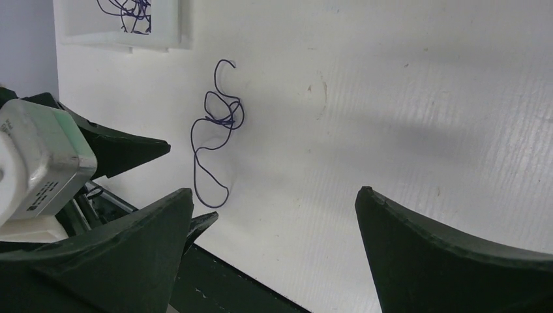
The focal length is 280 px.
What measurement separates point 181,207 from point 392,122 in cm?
18.1

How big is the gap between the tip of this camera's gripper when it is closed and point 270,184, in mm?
164

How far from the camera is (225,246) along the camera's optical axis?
1.201ft

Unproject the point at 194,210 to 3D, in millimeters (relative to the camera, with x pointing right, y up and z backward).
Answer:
(-111, -77, -392)

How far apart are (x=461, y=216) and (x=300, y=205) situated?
14.1cm

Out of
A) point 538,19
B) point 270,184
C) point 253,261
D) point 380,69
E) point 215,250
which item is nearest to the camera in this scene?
point 538,19

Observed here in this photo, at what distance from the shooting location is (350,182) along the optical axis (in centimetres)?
26.0

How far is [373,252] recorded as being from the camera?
0.122 meters

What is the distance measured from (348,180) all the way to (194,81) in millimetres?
228

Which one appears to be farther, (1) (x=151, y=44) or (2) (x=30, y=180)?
(1) (x=151, y=44)

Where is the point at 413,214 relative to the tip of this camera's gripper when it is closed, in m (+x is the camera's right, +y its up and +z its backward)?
(0.052, -0.004, 0.048)

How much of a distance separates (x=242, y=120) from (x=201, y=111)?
0.229 ft

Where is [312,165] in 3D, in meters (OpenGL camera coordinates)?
(0.038, -0.011, -0.280)

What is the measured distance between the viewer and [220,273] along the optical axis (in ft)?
1.248

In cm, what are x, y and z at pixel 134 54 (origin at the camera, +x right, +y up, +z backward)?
(-20.7, 15.0, -41.9)

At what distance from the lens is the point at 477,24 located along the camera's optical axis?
19.3 centimetres

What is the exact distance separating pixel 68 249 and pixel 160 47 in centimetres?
36.3

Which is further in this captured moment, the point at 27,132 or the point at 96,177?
the point at 96,177

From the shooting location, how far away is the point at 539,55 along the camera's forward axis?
0.177 meters

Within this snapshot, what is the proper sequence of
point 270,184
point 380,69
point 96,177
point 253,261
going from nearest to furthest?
point 380,69, point 96,177, point 270,184, point 253,261

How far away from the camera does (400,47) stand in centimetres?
22.1

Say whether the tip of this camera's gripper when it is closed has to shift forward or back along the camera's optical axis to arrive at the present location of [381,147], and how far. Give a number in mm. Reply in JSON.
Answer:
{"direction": "forward", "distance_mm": 91}

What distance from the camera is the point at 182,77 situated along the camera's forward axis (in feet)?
1.212

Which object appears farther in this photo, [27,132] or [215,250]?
[215,250]

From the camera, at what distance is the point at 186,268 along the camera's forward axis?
0.421 metres

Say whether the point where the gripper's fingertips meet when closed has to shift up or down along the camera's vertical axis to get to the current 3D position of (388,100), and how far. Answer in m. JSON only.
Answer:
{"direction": "up", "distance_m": 0.063}
